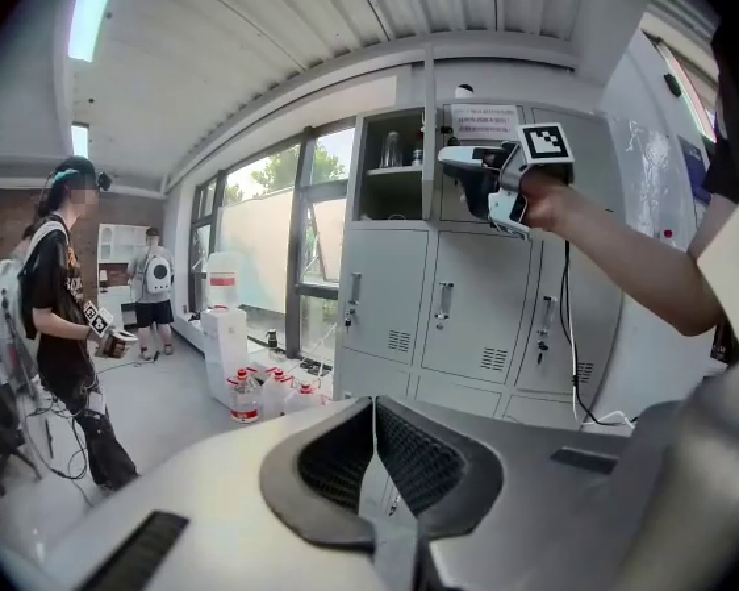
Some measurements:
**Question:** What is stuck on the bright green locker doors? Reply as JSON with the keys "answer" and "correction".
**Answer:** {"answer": "a paper notice with red writing, near the top", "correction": "the locker doors are grey, not bright green"}

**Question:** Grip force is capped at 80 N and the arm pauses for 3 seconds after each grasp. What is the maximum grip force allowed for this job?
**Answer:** The grip force is capped at 80 N.

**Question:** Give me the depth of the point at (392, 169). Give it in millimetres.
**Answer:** 603 mm, roughly.

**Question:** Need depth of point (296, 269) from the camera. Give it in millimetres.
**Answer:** About 1691 mm.

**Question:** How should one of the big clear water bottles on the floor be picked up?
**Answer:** Upright, by its red top handle.

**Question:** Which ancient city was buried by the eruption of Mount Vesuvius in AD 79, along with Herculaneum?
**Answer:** Pompeii was buried by that eruption.

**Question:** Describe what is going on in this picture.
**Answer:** In a room with grey metal lockers and large windows, several people stand around, some of them holding gripper devices with black-and-white markers, while a gripper's dark jaws show in the foreground.

